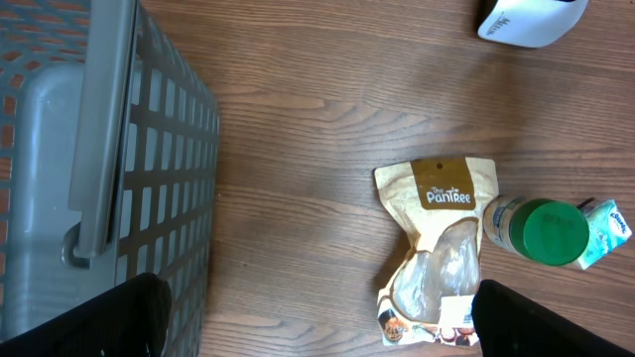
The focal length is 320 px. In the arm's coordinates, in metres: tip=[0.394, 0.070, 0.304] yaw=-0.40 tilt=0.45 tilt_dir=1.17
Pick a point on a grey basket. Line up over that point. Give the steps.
Grey basket: at (109, 114)
Where the gripper would land: (317, 204)
Error right in the image ≈ -0.085 m
Error up in the image ≈ 0.059 m
Image right, in the arm's axes = (cos(yaw), sin(yaw)) = (cos(-0.40), sin(-0.40)) = (0.921, -0.389)
Image up, in the arm's axes = (-sin(yaw), cos(yaw)) = (0.389, 0.921)
Move = error right × image right + error up × image up = -0.085 × (0.921, -0.389) + 0.059 × (0.389, 0.921) = (-0.055, 0.087) m
Goal = tip + move = (0.394, 0.070) + (-0.055, 0.087) = (0.339, 0.157) m
Length of the move = √((-0.055)² + 0.087²) = 0.103 m
Lined up before the move (within 0.02 m)? 0.103 ≥ 0.02, so no
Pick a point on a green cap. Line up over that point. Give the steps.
Green cap: at (550, 226)
Where the gripper would land: (317, 204)
Error right in the image ≈ 0.234 m
Error up in the image ≈ -0.013 m
Image right, in the arm's axes = (cos(yaw), sin(yaw)) = (cos(-0.40), sin(-0.40)) = (0.921, -0.389)
Image up, in the arm's axes = (-sin(yaw), cos(yaw)) = (0.389, 0.921)
Move = error right × image right + error up × image up = 0.234 × (0.921, -0.389) + (-0.013) × (0.389, 0.921) = (0.210, -0.103) m
Goal = tip + move = (0.394, 0.070) + (0.210, -0.103) = (0.604, -0.033) m
Length of the move = √(0.210² + (-0.103)²) = 0.234 m
Lined up before the move (within 0.02 m)? 0.234 ≥ 0.02, so no
